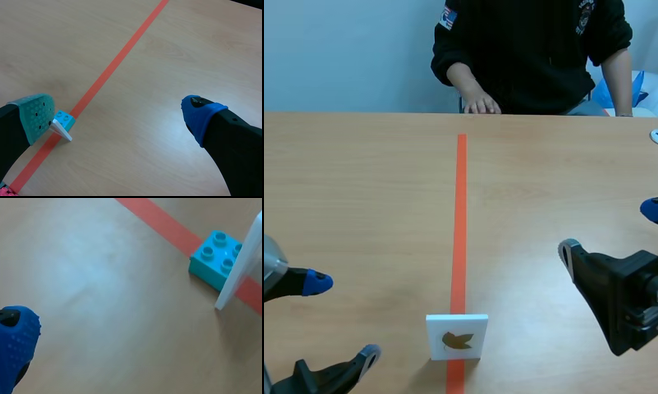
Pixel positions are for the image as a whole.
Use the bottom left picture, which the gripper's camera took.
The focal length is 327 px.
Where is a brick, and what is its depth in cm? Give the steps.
Position in the image: (214, 258)
Opposite edges: (201, 280), (228, 235)
Span in the image = √((228 - 201)² + (280 - 235)²) = 52 px
True span ≈ 3.5 cm
Distance from the camera = focal length · true span / span in the image = 327 · 3.5 / 52 = 22.0 cm
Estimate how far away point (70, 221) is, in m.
0.242
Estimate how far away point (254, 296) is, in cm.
23.0
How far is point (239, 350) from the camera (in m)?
0.215
